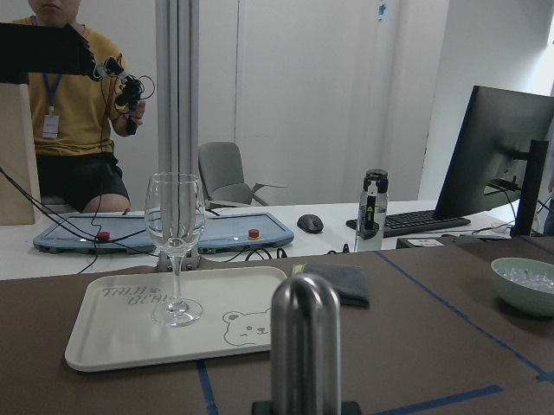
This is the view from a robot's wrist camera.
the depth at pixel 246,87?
~265.8 cm

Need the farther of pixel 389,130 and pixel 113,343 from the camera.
pixel 389,130

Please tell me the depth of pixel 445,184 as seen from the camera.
~95.0 cm

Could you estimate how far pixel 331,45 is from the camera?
~277.0 cm

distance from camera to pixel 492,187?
~108.3 cm

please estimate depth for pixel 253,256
~103.7 cm

